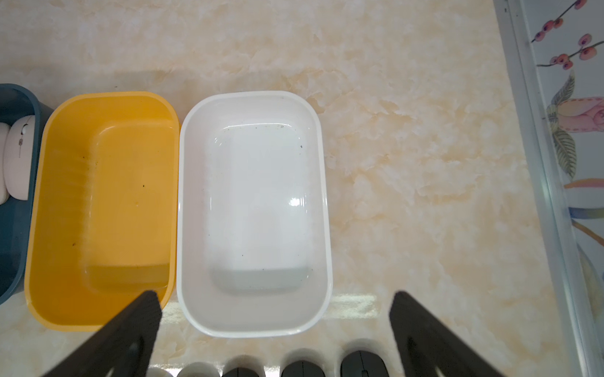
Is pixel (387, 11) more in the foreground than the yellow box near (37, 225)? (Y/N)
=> N
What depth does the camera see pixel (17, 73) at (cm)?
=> 31.5 centimetres
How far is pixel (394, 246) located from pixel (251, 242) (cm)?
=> 18.7 centimetres
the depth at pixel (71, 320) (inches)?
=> 9.6 inches
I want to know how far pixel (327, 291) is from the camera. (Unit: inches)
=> 10.4 inches
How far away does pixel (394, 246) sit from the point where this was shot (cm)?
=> 34.0 centimetres
